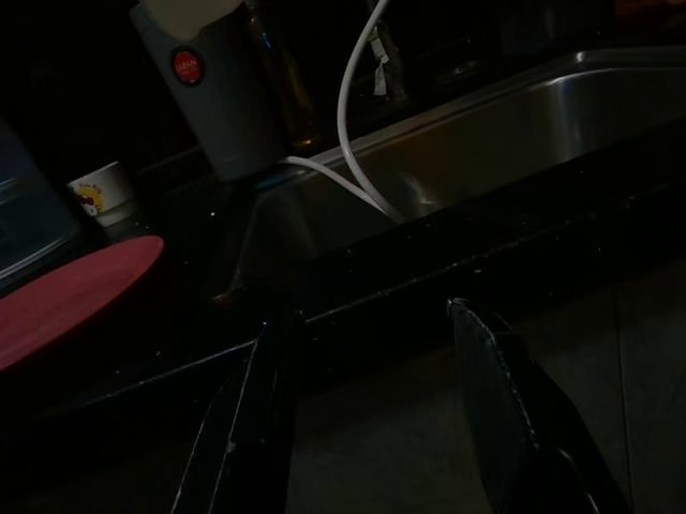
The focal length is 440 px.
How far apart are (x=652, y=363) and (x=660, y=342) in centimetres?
1.8

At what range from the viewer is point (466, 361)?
0.096 m

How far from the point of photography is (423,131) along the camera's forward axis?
644 mm

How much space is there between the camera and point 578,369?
11.50 inches

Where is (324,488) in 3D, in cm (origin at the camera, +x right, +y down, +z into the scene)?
(-1.3, 17.9, 31.7)

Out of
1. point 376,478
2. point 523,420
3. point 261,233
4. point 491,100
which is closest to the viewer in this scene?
point 523,420

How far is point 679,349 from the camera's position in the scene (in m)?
0.296

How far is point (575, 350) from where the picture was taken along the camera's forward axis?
28.4cm

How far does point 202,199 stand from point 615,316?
520 millimetres

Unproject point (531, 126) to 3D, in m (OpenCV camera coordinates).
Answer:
(0.279, -0.176, 0.638)

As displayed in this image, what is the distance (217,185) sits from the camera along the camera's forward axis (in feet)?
2.162

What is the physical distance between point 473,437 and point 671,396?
32.0 cm

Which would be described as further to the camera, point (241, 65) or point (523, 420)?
point (241, 65)

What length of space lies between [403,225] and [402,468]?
7.02 inches

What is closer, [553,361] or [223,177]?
[553,361]

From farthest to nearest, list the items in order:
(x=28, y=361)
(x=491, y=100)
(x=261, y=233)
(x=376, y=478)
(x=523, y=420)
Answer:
(x=491, y=100), (x=261, y=233), (x=376, y=478), (x=28, y=361), (x=523, y=420)

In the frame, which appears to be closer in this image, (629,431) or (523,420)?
(523,420)

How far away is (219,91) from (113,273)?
0.284 meters

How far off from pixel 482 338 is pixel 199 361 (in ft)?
0.600

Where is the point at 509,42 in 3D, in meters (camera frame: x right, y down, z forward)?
(0.263, -0.319, 0.678)

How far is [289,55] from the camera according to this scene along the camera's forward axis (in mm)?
629

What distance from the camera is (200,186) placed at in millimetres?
695

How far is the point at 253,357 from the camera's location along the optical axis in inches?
3.38
